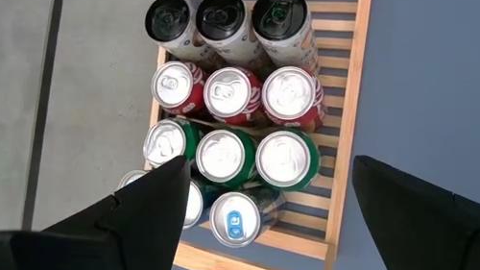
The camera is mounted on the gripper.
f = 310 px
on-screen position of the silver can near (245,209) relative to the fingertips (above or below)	below
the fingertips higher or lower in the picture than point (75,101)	lower
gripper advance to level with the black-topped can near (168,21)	25.4 centimeters
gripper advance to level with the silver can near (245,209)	14.6 centimeters
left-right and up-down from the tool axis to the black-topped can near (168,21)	9.1 centimeters to the left, then 3.7 centimeters up
